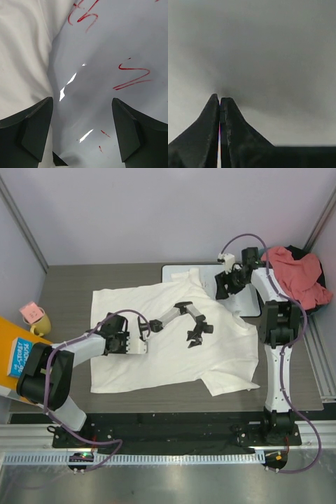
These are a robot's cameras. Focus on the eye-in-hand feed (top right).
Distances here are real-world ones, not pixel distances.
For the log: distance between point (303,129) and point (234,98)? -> Approx. 3.7 cm
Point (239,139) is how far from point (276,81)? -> Approx. 4.8 cm
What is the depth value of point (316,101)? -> Approx. 13.1 cm
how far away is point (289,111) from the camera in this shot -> Approx. 14.3 cm
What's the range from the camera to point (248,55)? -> Approx. 12.8 cm
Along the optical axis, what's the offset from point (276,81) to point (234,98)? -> Approx. 2.2 cm
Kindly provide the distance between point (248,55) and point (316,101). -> Approx. 3.4 cm
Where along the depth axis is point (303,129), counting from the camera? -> Approx. 14.8 cm
